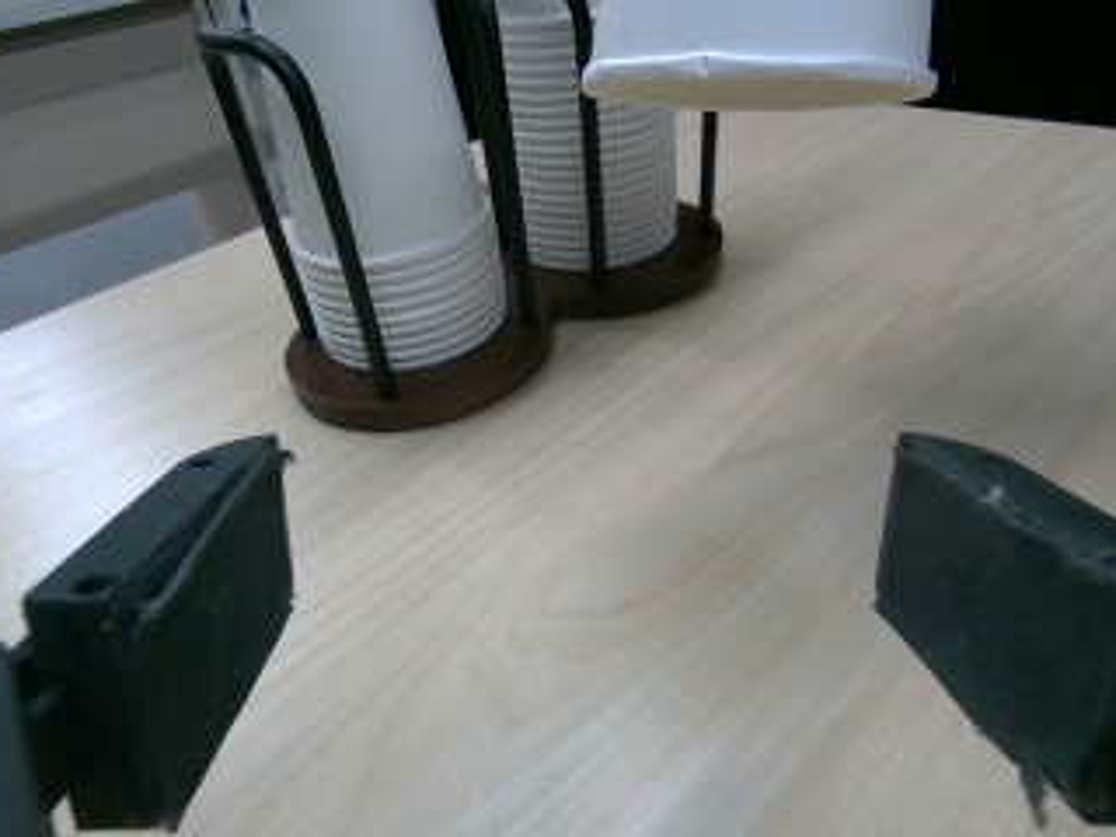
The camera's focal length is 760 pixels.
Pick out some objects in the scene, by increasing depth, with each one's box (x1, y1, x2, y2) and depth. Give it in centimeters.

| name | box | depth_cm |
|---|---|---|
| white paper cup | [582, 0, 935, 112] | 14.3 |
| white paper cup | [248, 0, 478, 258] | 22.3 |
| white paper cup | [303, 248, 499, 317] | 25.5 |
| cup holder rack | [195, 0, 722, 432] | 26.2 |
| white paper cup | [328, 293, 495, 345] | 26.4 |
| white paper cup | [317, 300, 506, 370] | 26.8 |
| white paper cup | [502, 24, 575, 52] | 27.5 |
| white paper cup | [506, 77, 579, 112] | 27.7 |
| white paper cup | [502, 42, 575, 66] | 27.7 |
| white paper cup | [506, 70, 579, 98] | 28.1 |
| white paper cup | [520, 105, 673, 136] | 28.4 |
| white paper cup | [516, 119, 673, 160] | 28.7 |
| white paper cup | [520, 143, 670, 181] | 29.7 |
| white paper cup | [523, 160, 673, 202] | 29.8 |
| white paper cup | [523, 174, 677, 223] | 30.2 |
| white paper cup | [527, 209, 666, 244] | 31.0 |
| white paper cup | [527, 213, 677, 269] | 31.5 |

